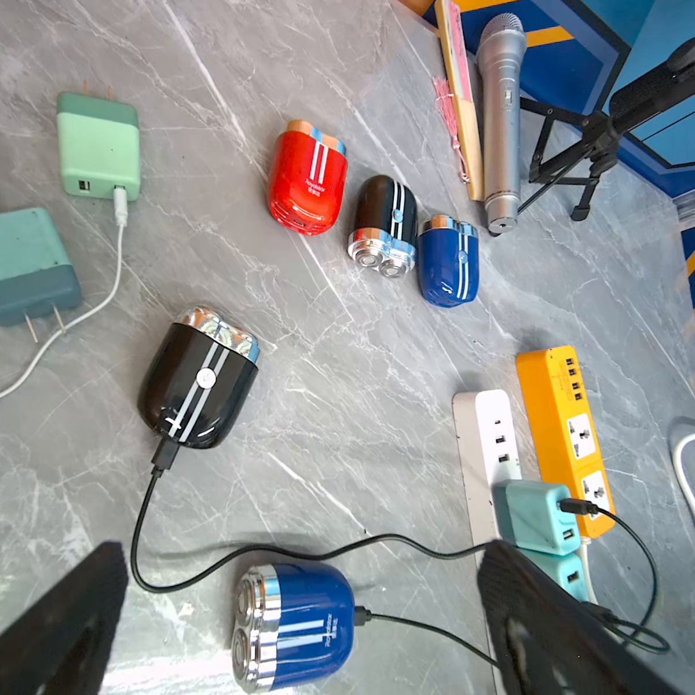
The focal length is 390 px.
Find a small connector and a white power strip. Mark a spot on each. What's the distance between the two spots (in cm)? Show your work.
Small connector: at (166, 455), depth ≈ 20.9 cm
White power strip: at (485, 445), depth ≈ 30.9 cm
Offset across the image ≈ 21.8 cm
Depth offset = 30.9 − 20.9 = 10.0 cm
Straight-line distance = √(offset across the image² + depth offset²) = √(21.8² + 10.0²) = 24.0 cm
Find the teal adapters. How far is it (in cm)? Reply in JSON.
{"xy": [536, 518], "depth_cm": 27.0}
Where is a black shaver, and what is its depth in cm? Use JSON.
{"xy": [198, 380], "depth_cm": 21.0}
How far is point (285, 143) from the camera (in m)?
0.270
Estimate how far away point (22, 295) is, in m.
0.185
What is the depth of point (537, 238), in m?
0.438
